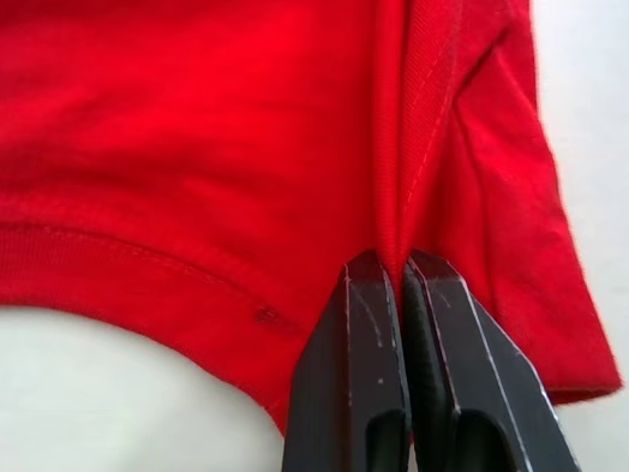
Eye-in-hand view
Point to the cloth. If something is missing from the image, reply unknown.
<313, 119>
Give the depth of pixel <312, 111> relative to the camera.
around 10.9 cm
the depth at pixel <49, 315>?
around 9.4 cm
